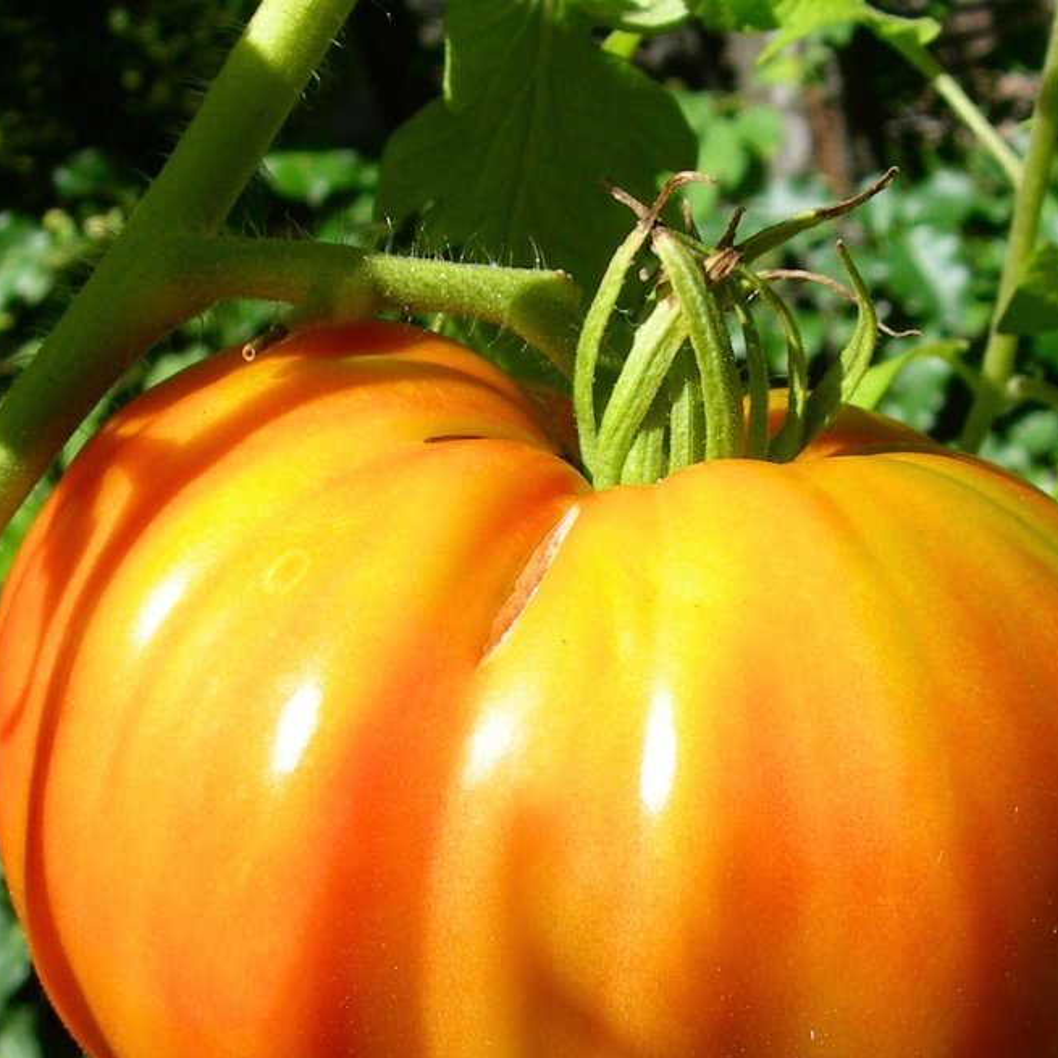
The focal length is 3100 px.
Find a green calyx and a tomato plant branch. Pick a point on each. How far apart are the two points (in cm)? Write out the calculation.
Green calyx: pixel (711, 349), depth ≈ 26.3 cm
Tomato plant branch: pixel (383, 285), depth ≈ 27.4 cm
Offset in the image plane ≈ 3.0 cm
Depth offset = 27.4 - 26.3 = 1.1 cm
Straight-line distance = √(offset in the image plane² + depth offset²) = √(3.0² + 1.1²) = 3.2 cm
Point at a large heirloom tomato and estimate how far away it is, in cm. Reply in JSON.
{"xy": [604, 821], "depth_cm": 24.0}
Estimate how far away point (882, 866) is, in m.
0.239
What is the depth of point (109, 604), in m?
0.257
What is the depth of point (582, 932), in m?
0.241
